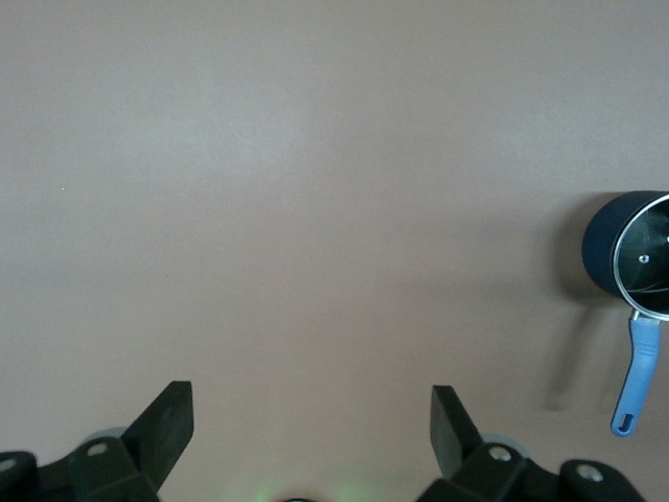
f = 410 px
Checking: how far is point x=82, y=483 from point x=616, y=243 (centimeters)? 59.8 cm
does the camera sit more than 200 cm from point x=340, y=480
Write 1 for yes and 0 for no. 0
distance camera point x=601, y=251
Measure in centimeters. 54.8 cm from the camera.
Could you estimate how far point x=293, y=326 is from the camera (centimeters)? Close to 64.5 cm.
